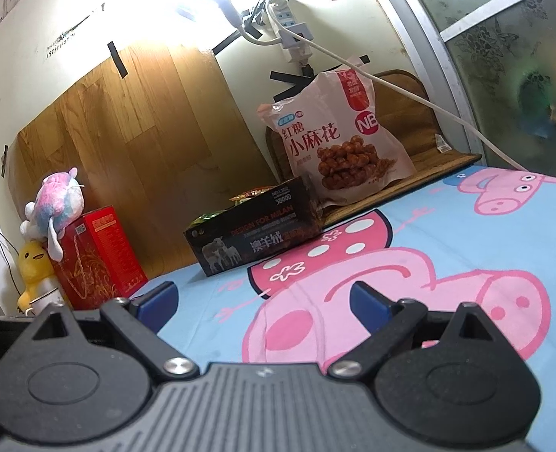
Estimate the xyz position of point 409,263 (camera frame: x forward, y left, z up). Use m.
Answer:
(0.225, -0.114, -0.033)

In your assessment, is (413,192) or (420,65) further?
(420,65)

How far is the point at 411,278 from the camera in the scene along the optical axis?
206 mm

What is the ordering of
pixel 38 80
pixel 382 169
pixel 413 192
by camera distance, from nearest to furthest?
pixel 413 192 → pixel 382 169 → pixel 38 80

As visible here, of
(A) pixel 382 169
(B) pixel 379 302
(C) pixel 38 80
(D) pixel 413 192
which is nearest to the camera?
(B) pixel 379 302

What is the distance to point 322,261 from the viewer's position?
311 millimetres

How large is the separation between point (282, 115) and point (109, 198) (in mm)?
441

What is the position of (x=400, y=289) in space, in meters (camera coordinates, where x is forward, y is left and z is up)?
(0.199, -0.094, -0.049)

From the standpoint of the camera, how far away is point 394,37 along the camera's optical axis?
49.9cm

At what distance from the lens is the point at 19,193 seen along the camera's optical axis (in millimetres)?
581

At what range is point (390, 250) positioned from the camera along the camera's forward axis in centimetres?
26.5

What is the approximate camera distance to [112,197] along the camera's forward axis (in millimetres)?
585

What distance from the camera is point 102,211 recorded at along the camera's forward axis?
521mm

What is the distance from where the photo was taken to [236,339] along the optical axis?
232 millimetres

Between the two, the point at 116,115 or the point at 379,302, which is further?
the point at 116,115

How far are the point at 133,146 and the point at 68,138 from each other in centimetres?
21.5

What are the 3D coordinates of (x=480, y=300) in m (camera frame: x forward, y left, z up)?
(0.143, -0.130, -0.048)

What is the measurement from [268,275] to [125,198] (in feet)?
1.417

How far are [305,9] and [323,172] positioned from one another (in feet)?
1.254

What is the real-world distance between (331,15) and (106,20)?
560mm

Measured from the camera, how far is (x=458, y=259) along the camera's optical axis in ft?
0.637

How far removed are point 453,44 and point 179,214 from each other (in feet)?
2.255
